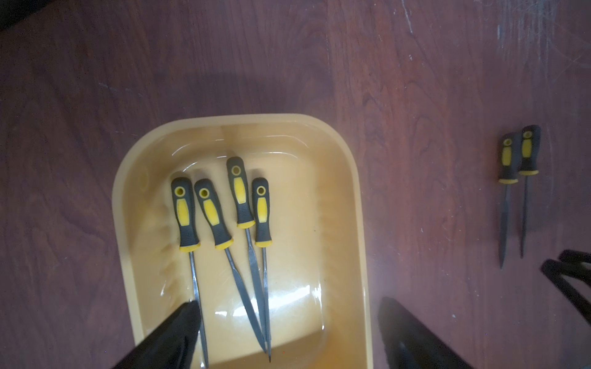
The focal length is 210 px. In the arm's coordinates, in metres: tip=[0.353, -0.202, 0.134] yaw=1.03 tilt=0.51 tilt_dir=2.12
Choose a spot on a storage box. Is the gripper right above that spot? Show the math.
Storage box: pixel (360, 223)
Where the gripper would land: (263, 242)
Offset right in the picture ~ 0.069 m
Offset up in the picture ~ 0.024 m
Picture right, in the arm's axes = (cos(yaw), sin(yaw)) = (cos(1.03), sin(1.03)) = (0.515, 0.857)
Picture up, in the arm's axes = (-sin(yaw), cos(yaw)) = (-0.857, 0.515)
Move = offset right * picture right + offset up * picture up = 0.069 * (0.515, 0.857) + 0.024 * (-0.857, 0.515) = (0.015, 0.071) m
Goal = tip + move = (0.353, -0.202) + (0.015, 0.071) = (0.368, -0.131) m
Distance to move = sqrt(0.015**2 + 0.071**2) = 0.073 m
Lined up (within 0.02 m)? 0.073 >= 0.02, so no
